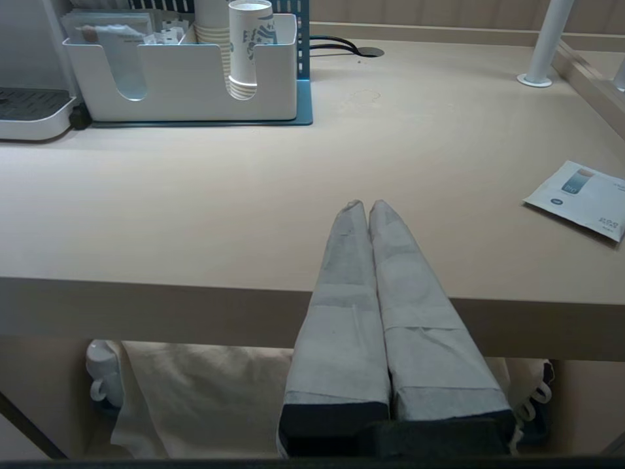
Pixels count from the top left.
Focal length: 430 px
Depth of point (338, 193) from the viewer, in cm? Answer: 47.0 cm
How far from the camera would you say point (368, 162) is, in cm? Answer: 52.0 cm
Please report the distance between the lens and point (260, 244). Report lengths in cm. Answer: 40.9 cm
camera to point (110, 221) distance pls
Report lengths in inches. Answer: 17.1 in
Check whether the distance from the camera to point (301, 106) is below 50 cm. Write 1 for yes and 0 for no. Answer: 0
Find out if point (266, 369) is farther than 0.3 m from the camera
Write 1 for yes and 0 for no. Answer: 1
